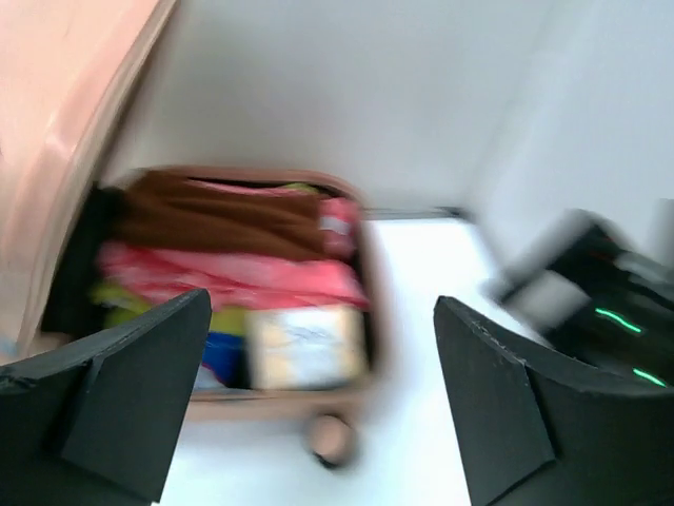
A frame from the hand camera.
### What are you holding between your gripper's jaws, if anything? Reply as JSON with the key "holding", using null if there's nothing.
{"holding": null}

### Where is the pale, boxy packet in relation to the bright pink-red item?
The pale packet is next to the pink-red item, on the side nearer you.

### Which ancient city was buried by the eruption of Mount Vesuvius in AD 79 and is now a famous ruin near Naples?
Pompeii

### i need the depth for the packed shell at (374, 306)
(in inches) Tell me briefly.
That's 23.7 in.

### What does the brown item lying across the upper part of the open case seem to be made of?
Fabric

